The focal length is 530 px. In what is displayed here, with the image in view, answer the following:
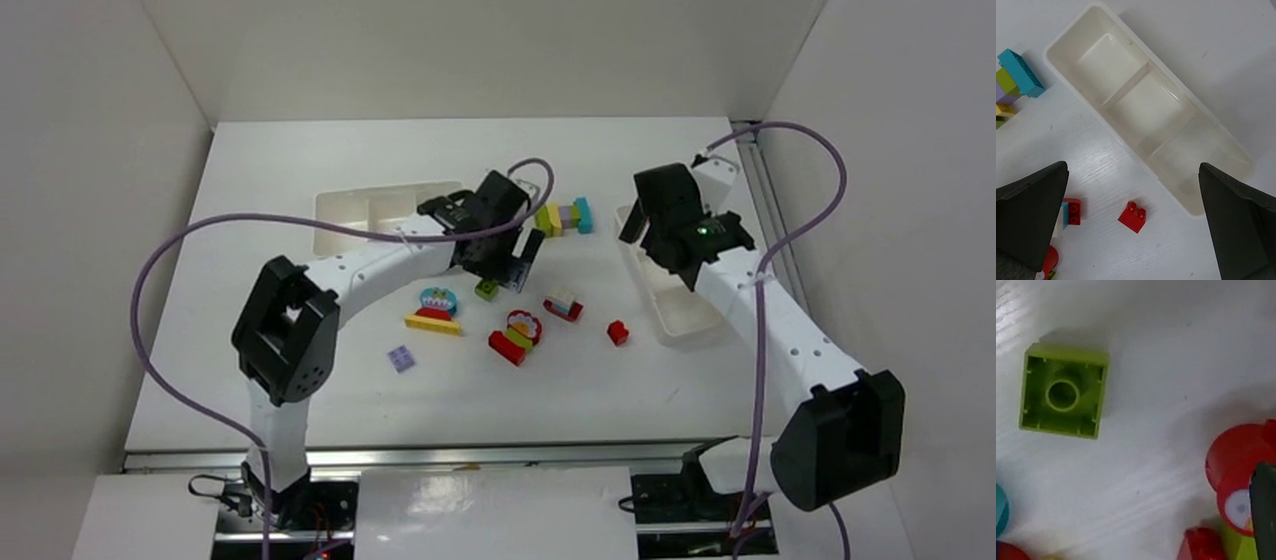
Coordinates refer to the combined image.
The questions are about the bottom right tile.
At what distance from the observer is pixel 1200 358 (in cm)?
22.1

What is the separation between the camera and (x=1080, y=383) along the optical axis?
0.676ft

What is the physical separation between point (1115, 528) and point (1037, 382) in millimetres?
83

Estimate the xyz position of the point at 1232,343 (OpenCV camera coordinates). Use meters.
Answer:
(0.040, -0.032, 0.220)

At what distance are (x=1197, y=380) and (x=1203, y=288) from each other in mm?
38

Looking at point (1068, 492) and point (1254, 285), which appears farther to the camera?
point (1068, 492)

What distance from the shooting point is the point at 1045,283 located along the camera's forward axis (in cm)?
21.0

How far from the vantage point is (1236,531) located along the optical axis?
0.214 meters

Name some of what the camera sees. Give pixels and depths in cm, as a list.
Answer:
- lime brick (1063, 390): 20.9 cm

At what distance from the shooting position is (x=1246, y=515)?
211 mm

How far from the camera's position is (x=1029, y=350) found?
0.199 metres

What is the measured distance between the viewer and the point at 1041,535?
0.247 m

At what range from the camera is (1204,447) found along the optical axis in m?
0.235

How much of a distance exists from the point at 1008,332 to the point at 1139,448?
75 millimetres

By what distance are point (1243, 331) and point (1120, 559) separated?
121mm

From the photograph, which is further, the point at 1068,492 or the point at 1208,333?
the point at 1068,492

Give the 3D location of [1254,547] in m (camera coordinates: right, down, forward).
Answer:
(0.048, 0.052, 0.217)
